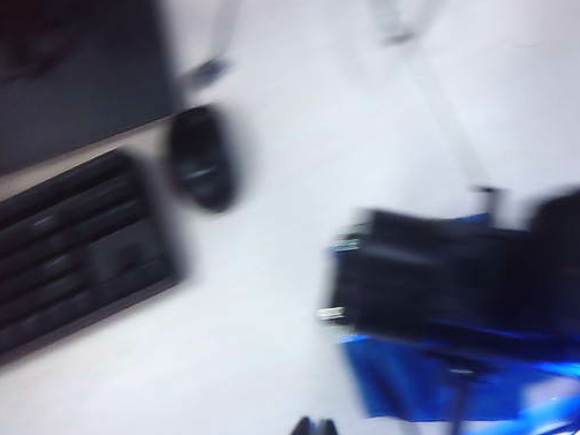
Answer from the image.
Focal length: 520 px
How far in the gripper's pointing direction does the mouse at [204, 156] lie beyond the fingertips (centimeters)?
37.4 centimeters
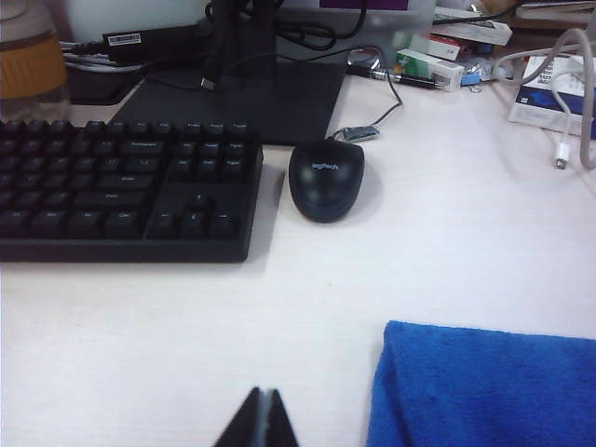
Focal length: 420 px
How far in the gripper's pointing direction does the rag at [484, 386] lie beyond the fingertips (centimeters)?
7.7 centimeters
